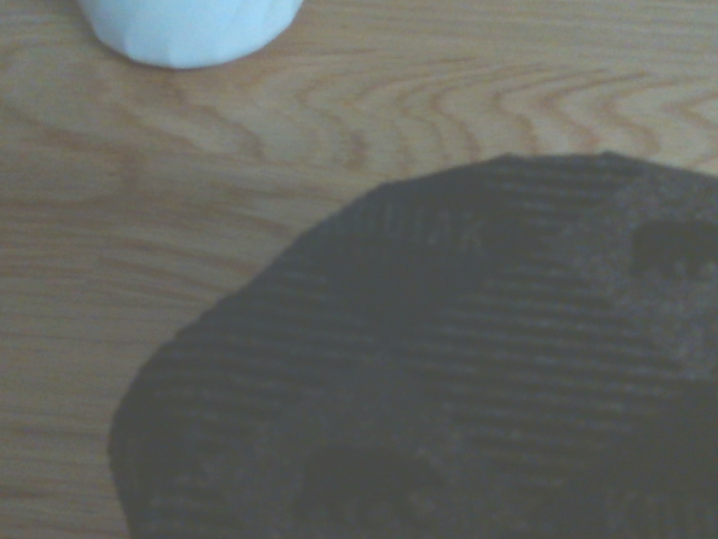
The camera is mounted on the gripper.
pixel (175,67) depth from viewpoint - 22.0 cm
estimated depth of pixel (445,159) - 20.3 cm
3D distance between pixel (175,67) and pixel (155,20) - 1.4 cm
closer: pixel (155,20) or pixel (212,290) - Pixel (212,290)
